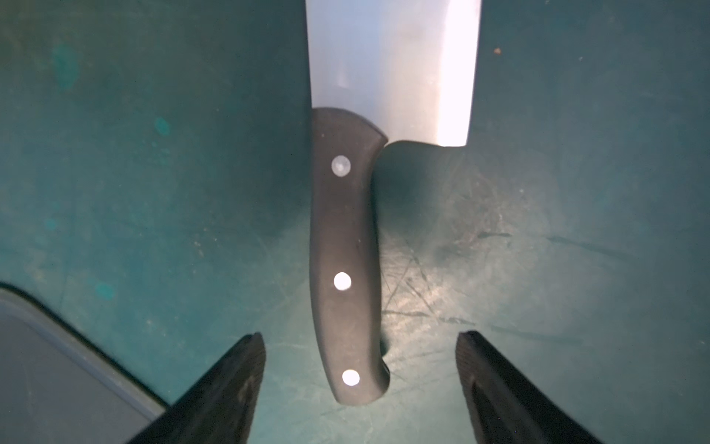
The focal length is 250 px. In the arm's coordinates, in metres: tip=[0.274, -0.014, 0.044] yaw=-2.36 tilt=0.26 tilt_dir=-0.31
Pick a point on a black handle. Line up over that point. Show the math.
Black handle: at (348, 142)
Where the gripper would land: (370, 323)
Error right in the picture ≈ -0.010 m
Error up in the picture ≈ 0.076 m
Picture right, in the arm's axes = (cos(yaw), sin(yaw)) = (cos(-2.36), sin(-2.36)) = (-0.710, -0.704)
Picture up, in the arm's axes = (-sin(yaw), cos(yaw)) = (0.704, -0.710)
Move = error right · picture right + error up · picture up = -0.010 · (-0.710, -0.704) + 0.076 · (0.704, -0.710) = (0.061, -0.047) m
Target = tip + move = (0.274, -0.014) + (0.061, -0.047) = (0.335, -0.061) m
Distance to move = √(0.061² + (-0.047)²) = 0.077 m
Lined up already (within 0.02 m)? 0.077 ≥ 0.02, so no
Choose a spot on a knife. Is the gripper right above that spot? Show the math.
Knife: at (390, 51)
Where the gripper would land: (370, 323)
Error right in the picture ≈ 0.005 m
Error up in the picture ≈ 0.109 m
Picture right, in the arm's axes = (cos(yaw), sin(yaw)) = (cos(-2.36), sin(-2.36)) = (-0.710, -0.704)
Picture up, in the arm's axes = (-sin(yaw), cos(yaw)) = (0.704, -0.710)
Move = error right · picture right + error up · picture up = 0.005 · (-0.710, -0.704) + 0.109 · (0.704, -0.710) = (0.073, -0.081) m
Target = tip + move = (0.274, -0.014) + (0.073, -0.081) = (0.347, -0.095) m
Distance to move = √(0.073² + (-0.081)²) = 0.109 m
Lined up (within 0.02 m)? 0.109 ≥ 0.02, so no
